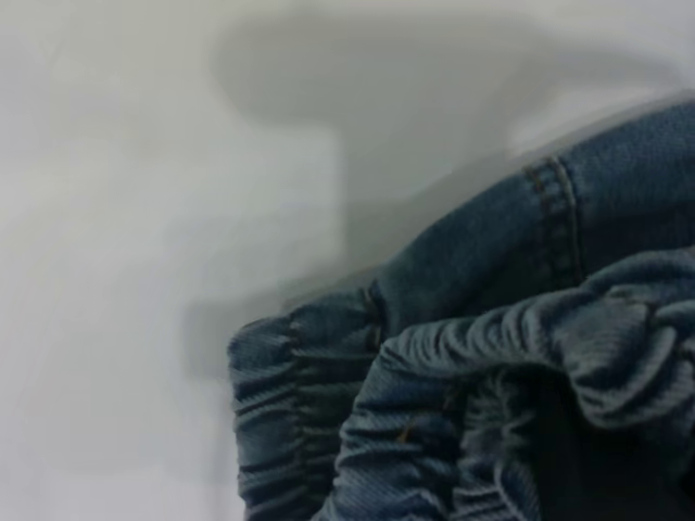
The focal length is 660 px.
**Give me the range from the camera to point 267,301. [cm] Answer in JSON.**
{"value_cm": 18.9}

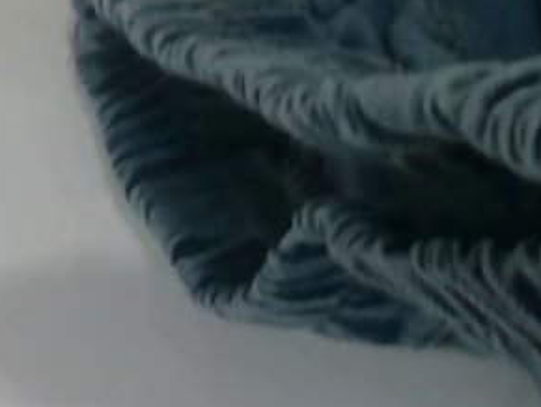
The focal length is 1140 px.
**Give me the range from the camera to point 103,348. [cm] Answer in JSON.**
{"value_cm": 28.1}

